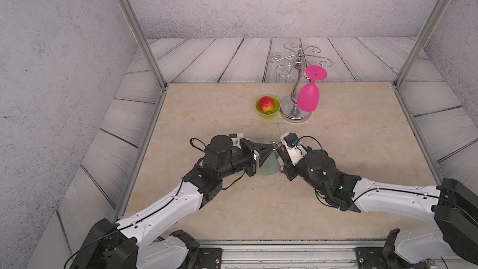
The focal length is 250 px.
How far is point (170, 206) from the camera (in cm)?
51.6
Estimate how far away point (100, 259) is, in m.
0.44
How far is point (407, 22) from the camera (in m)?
1.02
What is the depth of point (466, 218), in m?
0.46
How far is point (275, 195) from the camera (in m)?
0.88
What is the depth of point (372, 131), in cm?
105.6
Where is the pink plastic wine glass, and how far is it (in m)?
(309, 95), 0.911 m
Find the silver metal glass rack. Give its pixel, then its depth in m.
(298, 55), 0.906 m
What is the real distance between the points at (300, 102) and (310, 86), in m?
0.08
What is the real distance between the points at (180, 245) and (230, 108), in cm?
61.5
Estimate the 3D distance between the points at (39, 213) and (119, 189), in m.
0.33
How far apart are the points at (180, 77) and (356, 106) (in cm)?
86.2
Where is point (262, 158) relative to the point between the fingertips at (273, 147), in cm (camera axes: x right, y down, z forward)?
-3.1, 2.5, -4.5
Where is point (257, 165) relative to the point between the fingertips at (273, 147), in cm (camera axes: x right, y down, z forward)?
-4.8, 4.0, -6.1
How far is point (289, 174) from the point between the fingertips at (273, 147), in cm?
9.9
